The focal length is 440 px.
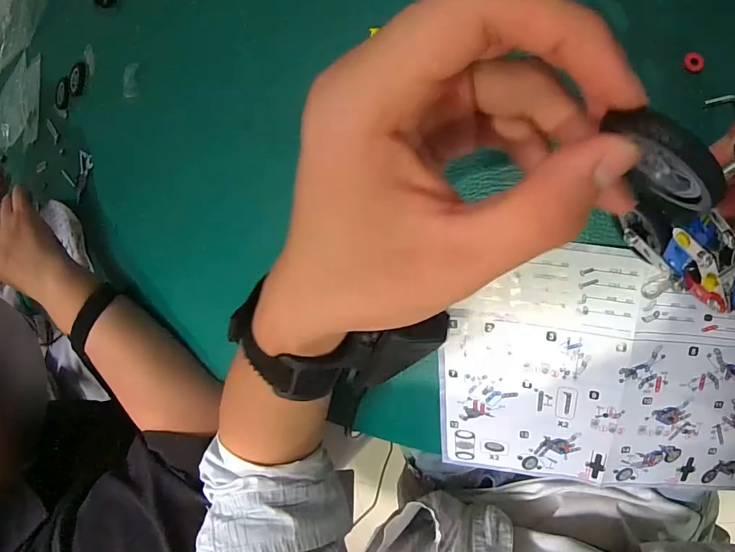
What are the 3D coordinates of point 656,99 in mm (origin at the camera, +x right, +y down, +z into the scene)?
(133, -89, 168)

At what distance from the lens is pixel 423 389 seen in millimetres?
292

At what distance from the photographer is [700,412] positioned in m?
0.20

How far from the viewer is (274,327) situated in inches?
7.11

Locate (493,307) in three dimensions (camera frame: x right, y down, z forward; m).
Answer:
(0.072, 0.018, 0.247)

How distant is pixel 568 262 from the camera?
0.22m

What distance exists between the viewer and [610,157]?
3.80 inches

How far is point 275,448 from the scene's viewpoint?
28.1 cm

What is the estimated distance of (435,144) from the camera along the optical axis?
0.468 feet

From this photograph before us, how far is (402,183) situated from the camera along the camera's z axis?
112 mm

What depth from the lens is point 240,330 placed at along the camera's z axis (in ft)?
0.65

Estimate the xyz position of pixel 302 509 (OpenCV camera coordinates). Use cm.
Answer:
(-5.7, 16.1, 28.5)
